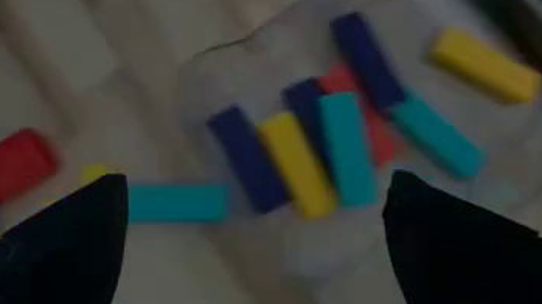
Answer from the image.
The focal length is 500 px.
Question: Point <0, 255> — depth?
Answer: Point <0, 255> sits about 7cm away.

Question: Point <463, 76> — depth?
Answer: Point <463, 76> sits about 39cm away.

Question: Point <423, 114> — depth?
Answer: Point <423, 114> sits about 36cm away.

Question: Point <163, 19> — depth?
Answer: Point <163, 19> sits about 37cm away.

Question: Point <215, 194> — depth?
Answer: Point <215, 194> sits about 34cm away.

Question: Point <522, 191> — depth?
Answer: Point <522, 191> sits about 39cm away.

